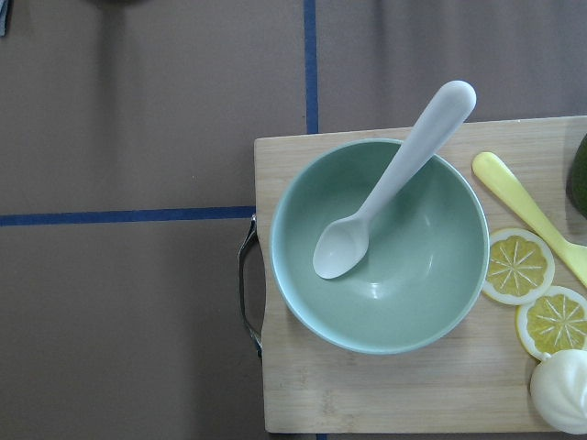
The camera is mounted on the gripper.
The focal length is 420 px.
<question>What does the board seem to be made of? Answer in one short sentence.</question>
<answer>The board seems to be made of wood.</answer>
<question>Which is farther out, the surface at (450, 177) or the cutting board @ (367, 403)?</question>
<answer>The cutting board @ (367, 403).</answer>
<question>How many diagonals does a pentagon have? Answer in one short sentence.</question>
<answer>A pentagon has five diagonals.</answer>
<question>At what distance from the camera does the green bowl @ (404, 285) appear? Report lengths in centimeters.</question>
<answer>Approximately 30.9 cm.</answer>
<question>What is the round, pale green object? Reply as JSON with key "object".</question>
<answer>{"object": "bowl"}</answer>
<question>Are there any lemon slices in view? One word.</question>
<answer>Yes</answer>
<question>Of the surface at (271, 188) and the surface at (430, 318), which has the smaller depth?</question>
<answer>The surface at (430, 318).</answer>
